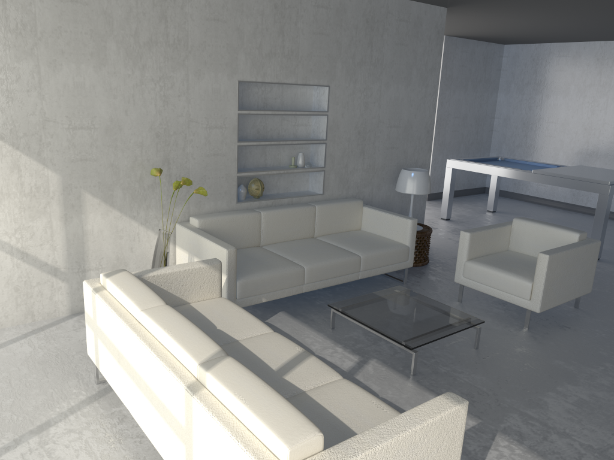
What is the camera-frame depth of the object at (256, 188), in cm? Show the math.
Opposite edges: (255, 177), (255, 198)
Physical span parallel to the image plane: about 18.1 cm
Span in the image = 198 - 177 = 21 px
Focal length: about 530 px
Distance = focal length * physical span / span in the image = 530 * 18.1 / 21 = 456.8 cm
